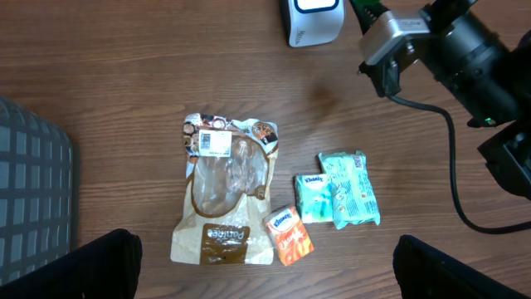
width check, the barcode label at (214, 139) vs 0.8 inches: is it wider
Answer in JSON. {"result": true}
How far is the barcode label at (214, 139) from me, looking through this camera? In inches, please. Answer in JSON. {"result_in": 16.1}
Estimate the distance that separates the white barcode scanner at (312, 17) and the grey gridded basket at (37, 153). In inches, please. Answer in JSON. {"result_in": 16.3}
